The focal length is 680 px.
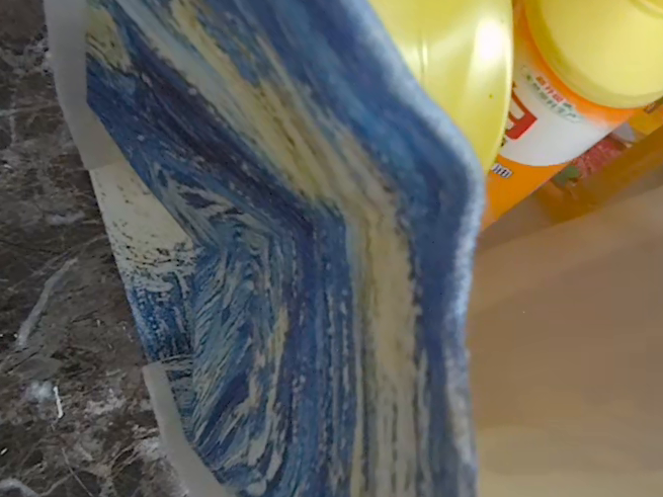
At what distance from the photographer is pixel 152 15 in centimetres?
13.9

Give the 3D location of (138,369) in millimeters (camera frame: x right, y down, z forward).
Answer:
(-82, 51, 332)

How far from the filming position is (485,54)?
0.159 metres

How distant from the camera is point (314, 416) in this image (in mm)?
143

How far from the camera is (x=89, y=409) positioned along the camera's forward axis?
325 millimetres

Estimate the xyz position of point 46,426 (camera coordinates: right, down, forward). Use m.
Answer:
(-0.115, 0.070, 0.320)

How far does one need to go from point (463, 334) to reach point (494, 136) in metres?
0.106

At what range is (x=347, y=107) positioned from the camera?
0.276ft

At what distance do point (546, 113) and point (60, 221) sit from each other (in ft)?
0.773

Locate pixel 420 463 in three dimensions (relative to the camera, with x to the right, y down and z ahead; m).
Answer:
(0.012, 0.025, 0.086)

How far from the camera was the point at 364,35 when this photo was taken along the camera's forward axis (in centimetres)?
7.3

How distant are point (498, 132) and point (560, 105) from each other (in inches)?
1.16

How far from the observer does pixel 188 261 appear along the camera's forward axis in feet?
1.094

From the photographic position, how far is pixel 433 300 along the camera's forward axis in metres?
0.080

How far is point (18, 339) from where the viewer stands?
1.073 feet
